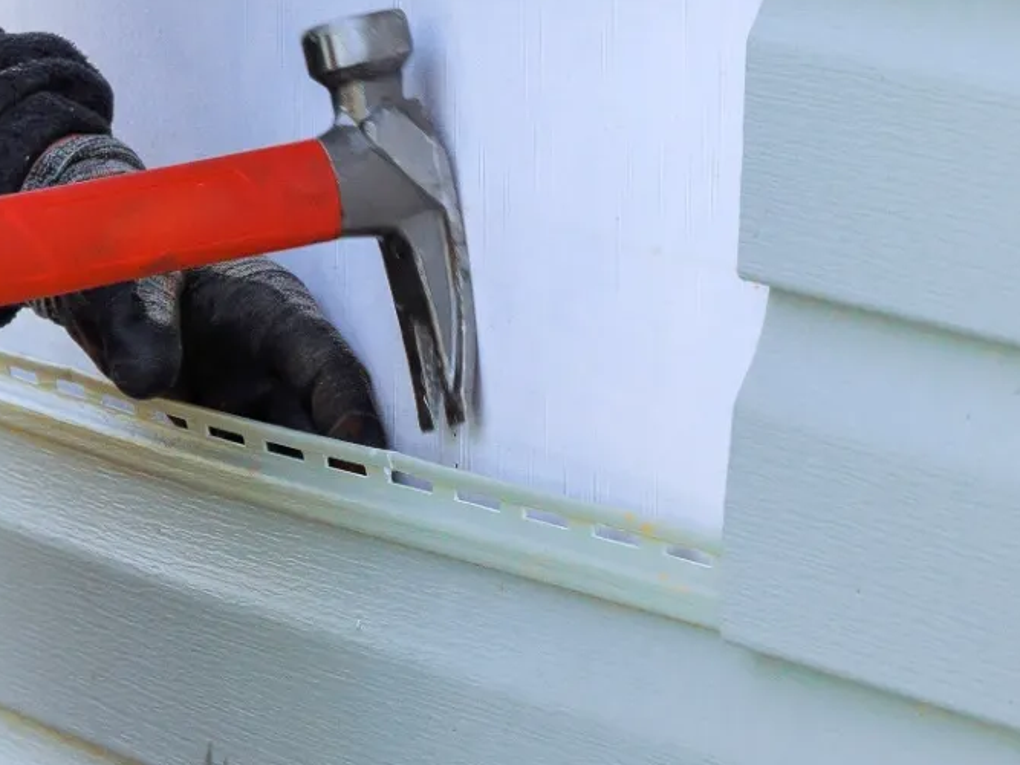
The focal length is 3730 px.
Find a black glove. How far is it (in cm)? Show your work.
Pixel: (213, 328)
Edge pixels: (29, 182), (386, 439)
Size in pixels = sqrt((386 - 29)^2 + (439 - 182)^2) = 440 px
Actual size ≈ 15.0 cm
Depth = focal length * actual size / size in pixels = 3730 * 15.0 / 440 = 127.2 cm
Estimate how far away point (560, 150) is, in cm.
120.2
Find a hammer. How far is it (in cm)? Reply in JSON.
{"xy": [98, 245], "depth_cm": 115.9}
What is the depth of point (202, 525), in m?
1.318
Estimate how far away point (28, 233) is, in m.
1.145
